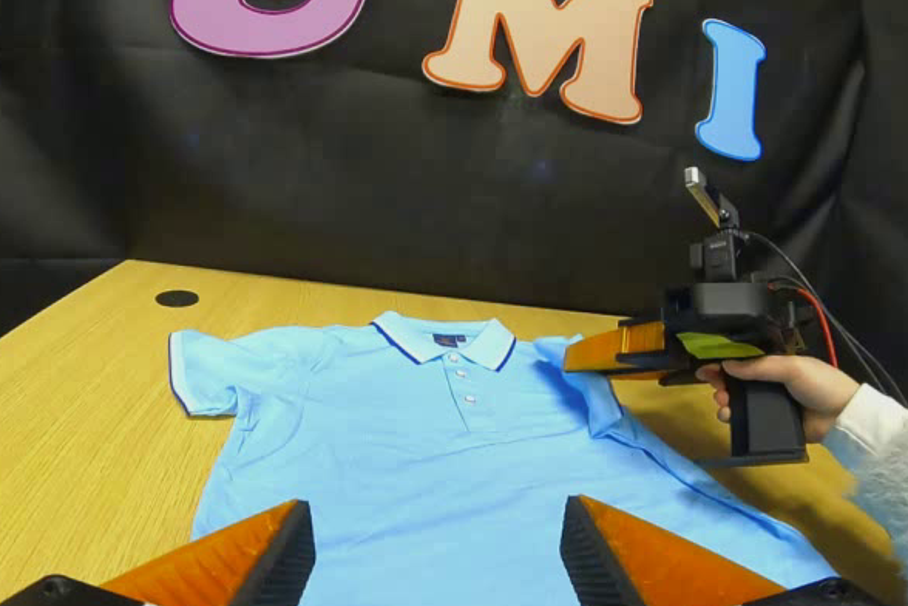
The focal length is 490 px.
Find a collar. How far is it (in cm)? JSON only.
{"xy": [408, 331], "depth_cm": 51.2}
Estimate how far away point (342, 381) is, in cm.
41.0
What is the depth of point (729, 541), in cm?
25.4
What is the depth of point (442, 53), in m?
0.550
